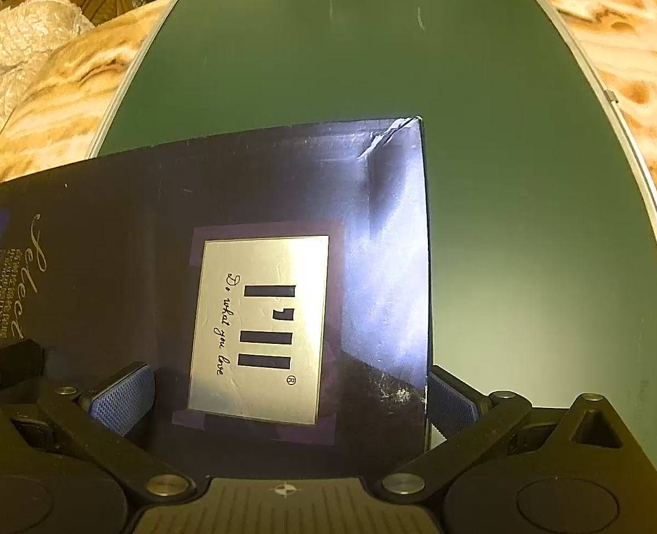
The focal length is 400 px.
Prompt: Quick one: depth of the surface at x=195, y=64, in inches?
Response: I'd estimate 17 inches.

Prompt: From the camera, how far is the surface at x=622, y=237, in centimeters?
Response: I'd estimate 24 centimeters.

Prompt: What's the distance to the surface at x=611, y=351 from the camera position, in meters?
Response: It's 0.21 meters away.

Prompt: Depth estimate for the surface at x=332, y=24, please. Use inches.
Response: The camera is 16 inches from the surface at x=332, y=24.

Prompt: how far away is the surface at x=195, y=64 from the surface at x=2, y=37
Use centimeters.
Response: About 116 centimeters.

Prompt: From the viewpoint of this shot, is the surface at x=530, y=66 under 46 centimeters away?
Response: Yep

